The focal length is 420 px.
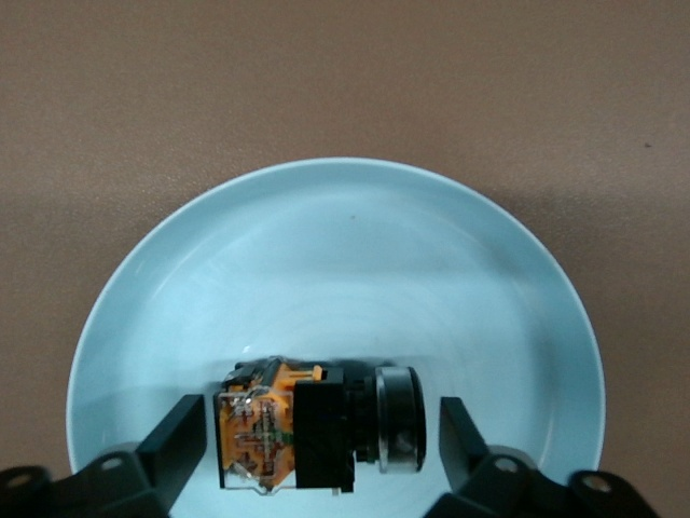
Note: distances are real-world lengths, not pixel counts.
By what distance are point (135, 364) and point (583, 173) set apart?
0.18 m

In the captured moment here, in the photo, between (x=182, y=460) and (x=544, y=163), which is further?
(x=544, y=163)

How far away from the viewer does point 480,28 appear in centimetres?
15.0

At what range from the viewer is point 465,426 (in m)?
0.13

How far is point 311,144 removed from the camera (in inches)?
5.96

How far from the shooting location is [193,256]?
143mm

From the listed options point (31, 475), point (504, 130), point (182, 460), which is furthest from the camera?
point (504, 130)

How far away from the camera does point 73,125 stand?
0.478ft

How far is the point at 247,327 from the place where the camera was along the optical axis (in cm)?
15.2

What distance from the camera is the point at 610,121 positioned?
15.7 centimetres

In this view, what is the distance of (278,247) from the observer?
0.15m

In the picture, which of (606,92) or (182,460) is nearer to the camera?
(182,460)

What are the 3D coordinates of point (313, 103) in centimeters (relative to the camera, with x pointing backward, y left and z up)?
(-15.0, 1.3, 5.8)

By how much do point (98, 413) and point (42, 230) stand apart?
69 millimetres

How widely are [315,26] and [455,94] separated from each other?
0.182 feet

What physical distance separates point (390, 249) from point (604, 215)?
86 millimetres

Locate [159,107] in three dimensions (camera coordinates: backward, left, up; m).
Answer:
(-0.147, 0.067, 0.055)

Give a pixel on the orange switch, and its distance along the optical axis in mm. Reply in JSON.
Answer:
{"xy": [258, 442], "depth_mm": 133}

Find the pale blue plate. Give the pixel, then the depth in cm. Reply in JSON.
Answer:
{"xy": [346, 248], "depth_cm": 15.0}
